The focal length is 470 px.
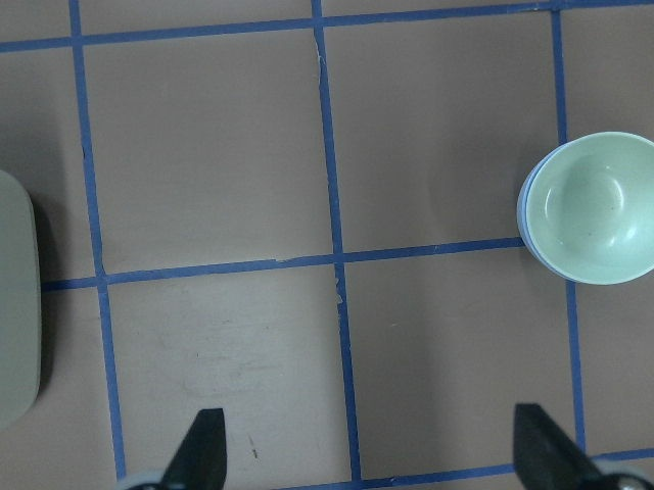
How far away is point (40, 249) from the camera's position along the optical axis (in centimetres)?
47.3

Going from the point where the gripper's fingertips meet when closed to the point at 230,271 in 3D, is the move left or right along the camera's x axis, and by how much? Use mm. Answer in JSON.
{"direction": "left", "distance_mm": 113}

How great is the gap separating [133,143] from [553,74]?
431 mm

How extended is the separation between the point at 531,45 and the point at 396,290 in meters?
0.285

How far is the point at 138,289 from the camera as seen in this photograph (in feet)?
1.570

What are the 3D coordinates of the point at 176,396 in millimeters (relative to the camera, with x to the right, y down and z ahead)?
(-157, 153, 484)

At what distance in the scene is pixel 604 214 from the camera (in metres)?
0.477

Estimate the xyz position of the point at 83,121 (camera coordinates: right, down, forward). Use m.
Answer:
(-0.245, -0.124, 0.470)

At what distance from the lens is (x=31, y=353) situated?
45.9cm

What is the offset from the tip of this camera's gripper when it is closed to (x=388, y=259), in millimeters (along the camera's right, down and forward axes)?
(48, -44, 325)

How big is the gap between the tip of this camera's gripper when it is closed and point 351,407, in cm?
34.7

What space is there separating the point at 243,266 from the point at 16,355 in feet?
0.763

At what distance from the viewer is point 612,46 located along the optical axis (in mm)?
485

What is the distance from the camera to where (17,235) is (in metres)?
0.450

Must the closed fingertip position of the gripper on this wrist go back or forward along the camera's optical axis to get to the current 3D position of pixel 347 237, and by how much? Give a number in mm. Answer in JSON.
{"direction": "forward", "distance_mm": 323}

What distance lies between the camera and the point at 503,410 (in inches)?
19.51

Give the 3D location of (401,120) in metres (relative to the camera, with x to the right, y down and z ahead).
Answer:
(0.072, -0.128, 0.481)

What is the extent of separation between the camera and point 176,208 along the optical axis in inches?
18.77

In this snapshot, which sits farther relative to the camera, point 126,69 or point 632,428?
point 632,428

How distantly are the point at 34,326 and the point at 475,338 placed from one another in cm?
43.9

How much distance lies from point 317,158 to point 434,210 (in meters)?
0.131

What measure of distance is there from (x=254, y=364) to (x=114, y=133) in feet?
0.892

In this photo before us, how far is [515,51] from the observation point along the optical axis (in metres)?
0.482
